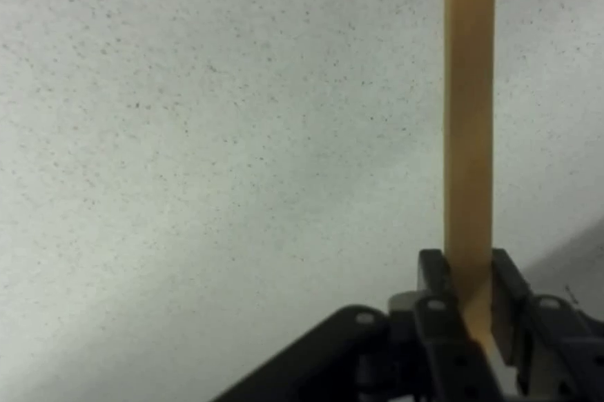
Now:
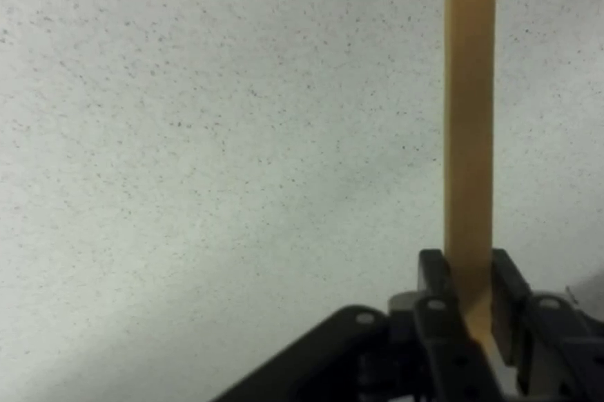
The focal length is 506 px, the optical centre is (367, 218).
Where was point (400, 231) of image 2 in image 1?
[375, 206]
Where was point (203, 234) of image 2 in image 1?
[173, 220]
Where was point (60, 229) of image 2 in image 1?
[21, 225]
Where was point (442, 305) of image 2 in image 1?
on the gripper
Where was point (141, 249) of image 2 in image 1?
[109, 241]
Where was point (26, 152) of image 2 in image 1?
out of view
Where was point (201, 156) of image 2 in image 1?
[163, 138]
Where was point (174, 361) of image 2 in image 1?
[155, 355]
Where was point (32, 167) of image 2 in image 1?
out of view
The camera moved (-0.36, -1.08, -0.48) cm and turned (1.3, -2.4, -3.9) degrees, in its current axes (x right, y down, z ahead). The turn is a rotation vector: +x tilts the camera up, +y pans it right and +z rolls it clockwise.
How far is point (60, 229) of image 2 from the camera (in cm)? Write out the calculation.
In image 1: (21, 225)
Lens distortion: small
Corrected for the turn = (21, 225) rotated by (-1.3, 2.4, 3.9) degrees = (51, 214)
Shift in y = 214 - 229 = -15 px
Pixels from centre = 214 - 218 = -4 px
Depth = (focal length * move down - pixels from centre * move ahead) / shift = (506 * (-1.08) - (-4) * (-0.48)) / (-15) = (-546.48 - 1.92) / (-15) = -548.4 / (-15) = 36.6 cm
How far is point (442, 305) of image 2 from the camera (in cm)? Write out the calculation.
In image 1: it moves with the camera, so can't triangulate
Depth by eye: about 12.7 cm
